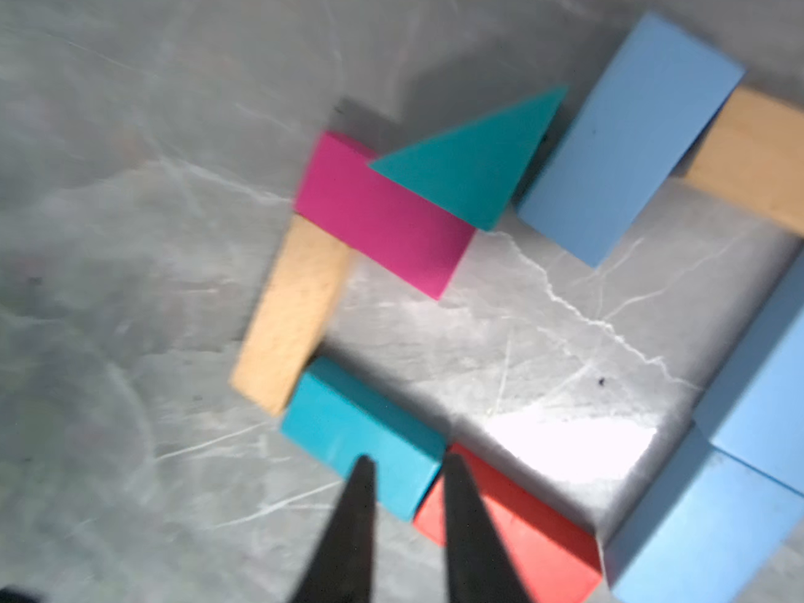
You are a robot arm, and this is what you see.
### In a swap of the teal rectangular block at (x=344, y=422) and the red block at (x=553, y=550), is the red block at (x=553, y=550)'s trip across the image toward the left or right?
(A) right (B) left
B

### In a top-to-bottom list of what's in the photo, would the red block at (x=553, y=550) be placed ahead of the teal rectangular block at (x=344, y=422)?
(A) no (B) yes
A

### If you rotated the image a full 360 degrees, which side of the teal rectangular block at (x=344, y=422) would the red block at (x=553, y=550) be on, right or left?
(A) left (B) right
B

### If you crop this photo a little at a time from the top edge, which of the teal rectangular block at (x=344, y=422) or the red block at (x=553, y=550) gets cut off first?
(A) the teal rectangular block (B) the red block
A

